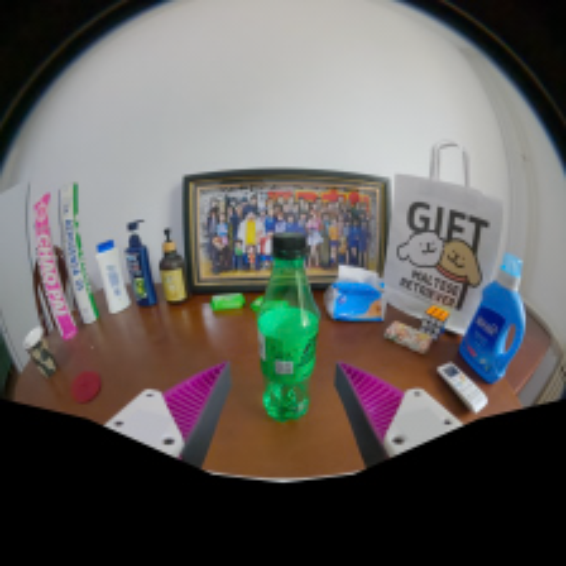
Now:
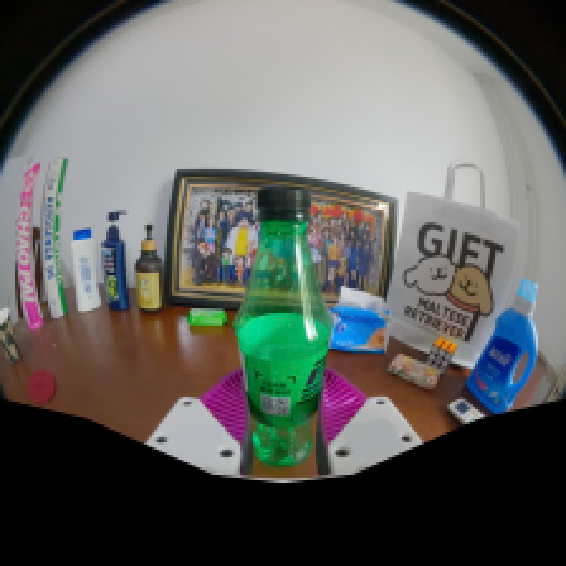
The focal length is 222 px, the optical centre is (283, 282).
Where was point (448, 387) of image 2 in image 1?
[440, 351]
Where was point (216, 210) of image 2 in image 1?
[224, 207]
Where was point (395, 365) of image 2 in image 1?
[390, 331]
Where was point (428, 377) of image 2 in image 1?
[420, 342]
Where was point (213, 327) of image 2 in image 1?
[233, 309]
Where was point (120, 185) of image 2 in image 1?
[131, 194]
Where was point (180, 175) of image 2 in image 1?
[188, 180]
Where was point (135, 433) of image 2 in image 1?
hidden
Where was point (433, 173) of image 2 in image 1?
[425, 148]
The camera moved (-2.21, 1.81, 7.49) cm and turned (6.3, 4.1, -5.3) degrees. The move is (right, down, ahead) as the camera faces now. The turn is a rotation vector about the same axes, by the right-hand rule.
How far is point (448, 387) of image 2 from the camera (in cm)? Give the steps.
Same point in image 1: (440, 351)
Lens distortion: too large to triangulate
Depth ≈ 29.4 cm
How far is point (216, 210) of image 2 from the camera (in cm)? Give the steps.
Same point in image 1: (224, 207)
Lens distortion: small
With the camera's turn undone = (224, 207) rotated by (-6.3, -4.1, 5.3) degrees = (215, 226)
Disparity in y = 226 - 210 = 16 px
Pixels from centre = 226 - 282 = -56 px
Depth = (focal length · move down - pixels from centre · move ahead) / disparity = (222 · 1.81 - (-56) · 7.49) / 16 = (401.82 - (-419.44)) / 16 = 821.26 / 16 = 51.3 cm
